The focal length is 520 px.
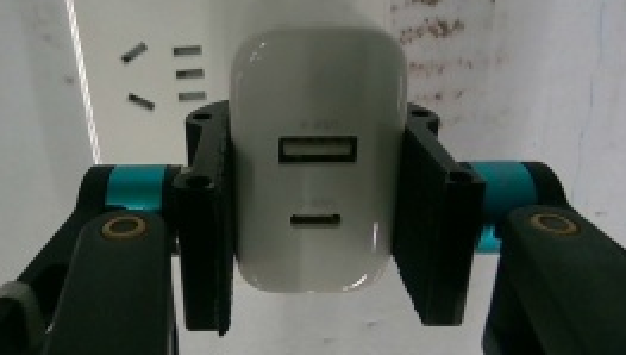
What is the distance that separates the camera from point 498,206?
92 millimetres

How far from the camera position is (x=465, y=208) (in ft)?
0.284

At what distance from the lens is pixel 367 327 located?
0.731 feet

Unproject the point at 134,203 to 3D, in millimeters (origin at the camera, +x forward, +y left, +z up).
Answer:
(87, 31, -5)

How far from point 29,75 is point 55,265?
0.372 ft

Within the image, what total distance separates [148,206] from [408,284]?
0.050 metres

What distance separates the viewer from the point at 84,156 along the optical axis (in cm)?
17.4

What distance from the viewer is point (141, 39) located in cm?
13.5

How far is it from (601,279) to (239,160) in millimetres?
60

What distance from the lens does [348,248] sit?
0.107 m

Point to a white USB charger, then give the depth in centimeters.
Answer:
(317,175), 9.9 centimeters

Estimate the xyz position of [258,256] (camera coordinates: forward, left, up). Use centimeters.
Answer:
(10.7, 1.2, -1.6)

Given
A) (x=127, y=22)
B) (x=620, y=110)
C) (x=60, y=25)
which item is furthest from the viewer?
(x=620, y=110)

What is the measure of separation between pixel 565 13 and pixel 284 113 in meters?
0.133

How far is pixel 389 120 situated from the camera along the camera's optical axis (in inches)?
3.83

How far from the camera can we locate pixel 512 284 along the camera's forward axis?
0.248ft

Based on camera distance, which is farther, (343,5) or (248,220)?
(343,5)

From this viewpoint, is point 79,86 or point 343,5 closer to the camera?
point 343,5
